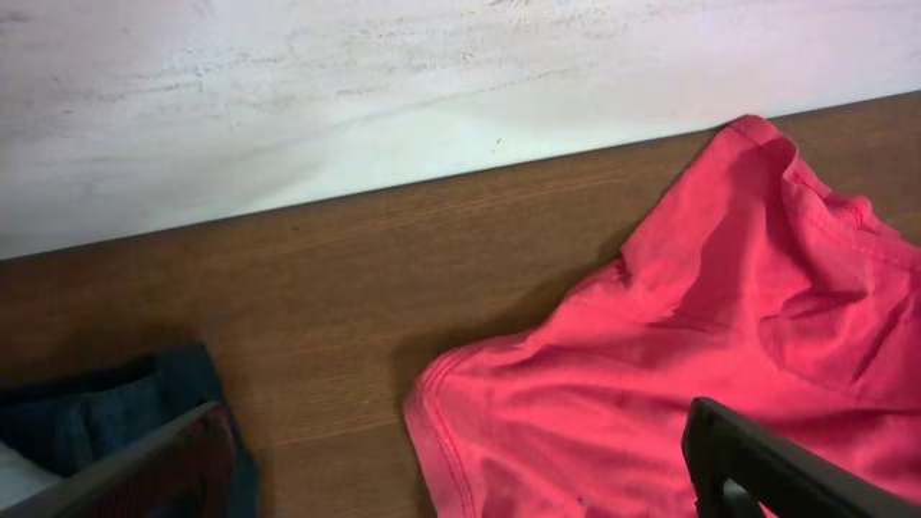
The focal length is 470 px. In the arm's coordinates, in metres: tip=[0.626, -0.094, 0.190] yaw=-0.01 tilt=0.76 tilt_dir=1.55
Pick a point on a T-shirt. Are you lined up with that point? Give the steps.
T-shirt: pixel (750, 310)
Spot straight below the gripper: (457, 412)
Error right in the image ≈ 0.178 m
Error up in the image ≈ 0.060 m
Image right, in the arm's axes = (cos(yaw), sin(yaw)) = (cos(-0.01), sin(-0.01)) = (1.000, -0.010)
Image up, in the arm's axes = (-sin(yaw), cos(yaw)) = (0.010, 1.000)
Move = error right × image right + error up × image up = 0.178 × (1.000, -0.010) + 0.060 × (0.010, 1.000) = (0.179, 0.058) m
Goal = tip + move = (0.626, -0.094) + (0.179, 0.058) = (0.805, -0.036) m
Distance to move = √(0.179² + 0.058²) = 0.188 m
Lined up (within 0.02 m)? 0.188 ≥ 0.02, so no
